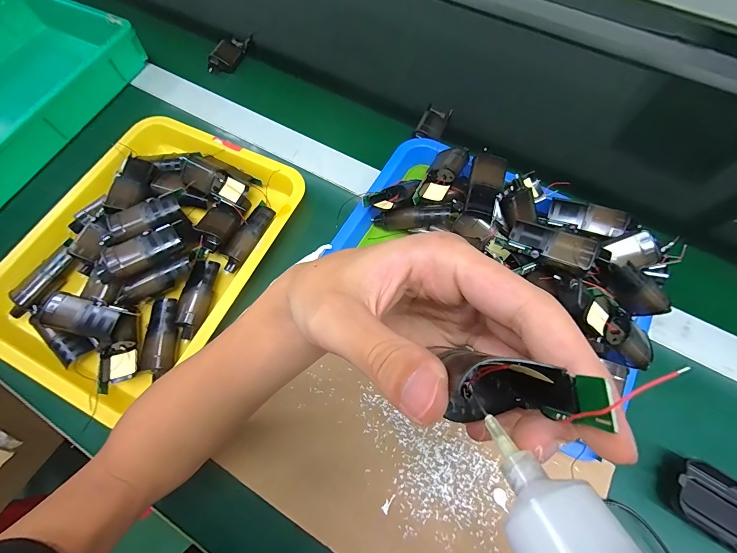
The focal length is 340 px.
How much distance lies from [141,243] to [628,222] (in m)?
0.529

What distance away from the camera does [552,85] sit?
0.891 metres

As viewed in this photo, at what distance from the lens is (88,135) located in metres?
0.510

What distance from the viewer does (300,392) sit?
0.350m

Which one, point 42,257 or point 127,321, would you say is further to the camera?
point 42,257

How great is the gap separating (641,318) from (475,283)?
1.102 feet

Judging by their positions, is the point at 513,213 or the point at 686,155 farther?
the point at 686,155

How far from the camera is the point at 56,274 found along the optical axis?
0.392 meters

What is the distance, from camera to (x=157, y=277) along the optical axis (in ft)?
1.202

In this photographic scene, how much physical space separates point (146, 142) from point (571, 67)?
0.957 meters

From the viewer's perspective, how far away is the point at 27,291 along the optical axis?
0.381 meters

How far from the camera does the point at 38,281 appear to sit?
1.265 ft

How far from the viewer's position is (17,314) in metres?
0.379

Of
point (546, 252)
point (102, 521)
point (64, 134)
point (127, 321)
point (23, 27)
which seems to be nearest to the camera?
point (102, 521)

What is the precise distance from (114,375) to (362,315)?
0.354 meters

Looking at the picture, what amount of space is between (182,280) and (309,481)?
0.841 feet

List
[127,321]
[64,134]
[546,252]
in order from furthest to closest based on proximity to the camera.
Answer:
[64,134] → [127,321] → [546,252]

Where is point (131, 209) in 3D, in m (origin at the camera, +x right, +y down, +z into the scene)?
(-0.268, -0.075, 0.382)

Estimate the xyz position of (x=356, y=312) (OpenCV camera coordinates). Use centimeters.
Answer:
(-0.4, 1.3, 12.4)

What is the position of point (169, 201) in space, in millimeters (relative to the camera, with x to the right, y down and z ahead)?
(-226, -86, 385)

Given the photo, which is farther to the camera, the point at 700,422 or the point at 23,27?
the point at 23,27

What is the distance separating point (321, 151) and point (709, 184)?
84.3 centimetres

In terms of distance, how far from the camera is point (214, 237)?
0.394 meters
